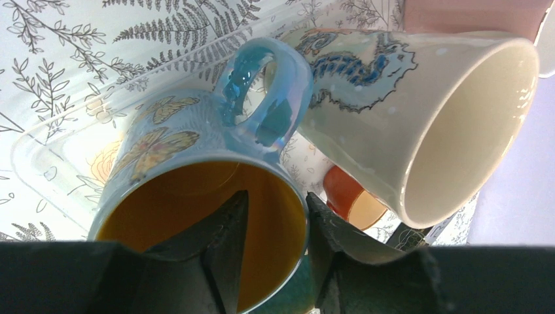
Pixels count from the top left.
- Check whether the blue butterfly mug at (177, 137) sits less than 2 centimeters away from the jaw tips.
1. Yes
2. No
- 2
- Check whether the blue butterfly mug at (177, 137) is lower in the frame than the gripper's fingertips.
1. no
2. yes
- 1
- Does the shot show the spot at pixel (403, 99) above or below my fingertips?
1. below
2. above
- 2
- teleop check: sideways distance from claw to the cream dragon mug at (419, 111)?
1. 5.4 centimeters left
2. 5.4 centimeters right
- 2
